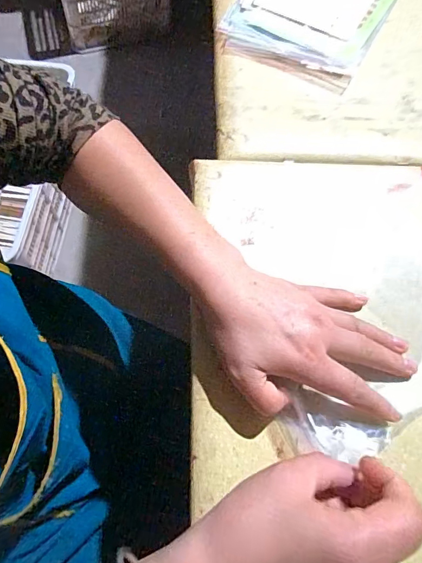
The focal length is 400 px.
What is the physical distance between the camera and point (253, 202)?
413 millimetres

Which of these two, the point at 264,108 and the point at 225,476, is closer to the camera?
the point at 225,476

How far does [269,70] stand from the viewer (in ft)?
1.609

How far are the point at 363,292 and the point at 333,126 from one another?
202 millimetres

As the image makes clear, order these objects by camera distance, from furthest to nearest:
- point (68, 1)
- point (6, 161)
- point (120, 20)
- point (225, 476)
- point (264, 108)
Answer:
point (120, 20)
point (68, 1)
point (264, 108)
point (225, 476)
point (6, 161)

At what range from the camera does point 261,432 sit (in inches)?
13.45

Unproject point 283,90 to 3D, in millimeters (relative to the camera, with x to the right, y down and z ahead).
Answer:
(78, -228, 479)

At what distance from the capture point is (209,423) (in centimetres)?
33.6

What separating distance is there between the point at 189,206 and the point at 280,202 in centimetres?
11.3

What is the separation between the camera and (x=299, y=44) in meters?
0.502

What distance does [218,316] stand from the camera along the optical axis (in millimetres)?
324

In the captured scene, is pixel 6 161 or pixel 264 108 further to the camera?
pixel 264 108

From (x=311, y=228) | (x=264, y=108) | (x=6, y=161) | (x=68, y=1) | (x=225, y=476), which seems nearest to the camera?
(x=6, y=161)

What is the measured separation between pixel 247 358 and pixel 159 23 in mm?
1524

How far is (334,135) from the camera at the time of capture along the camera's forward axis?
47.1 cm

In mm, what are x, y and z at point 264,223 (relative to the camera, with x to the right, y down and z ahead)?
(47, -60, 407)

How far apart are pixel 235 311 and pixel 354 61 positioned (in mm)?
371

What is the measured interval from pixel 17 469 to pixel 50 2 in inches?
82.45

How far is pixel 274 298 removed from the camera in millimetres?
332

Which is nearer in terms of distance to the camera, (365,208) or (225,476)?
(225,476)

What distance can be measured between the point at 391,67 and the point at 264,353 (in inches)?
16.24

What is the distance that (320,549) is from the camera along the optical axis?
0.796 ft

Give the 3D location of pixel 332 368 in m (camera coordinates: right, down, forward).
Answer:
(0.086, 0.064, 0.328)
